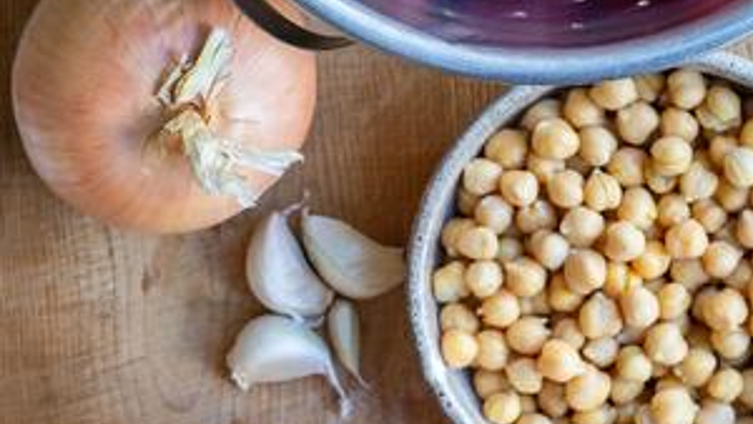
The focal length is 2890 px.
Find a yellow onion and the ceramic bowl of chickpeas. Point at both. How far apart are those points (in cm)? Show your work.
Yellow onion: pixel (156, 94), depth ≈ 82.7 cm
Ceramic bowl of chickpeas: pixel (651, 289), depth ≈ 87.4 cm
Difference across the image ≈ 15.4 cm
Depth difference = 87.4 - 82.7 = 4.7 cm
Distance = √(difference across the image² + depth difference²) = √(15.4² + 4.7²) = 16.1 cm
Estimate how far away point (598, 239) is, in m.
0.872
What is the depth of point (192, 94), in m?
0.815
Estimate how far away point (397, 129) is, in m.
0.878
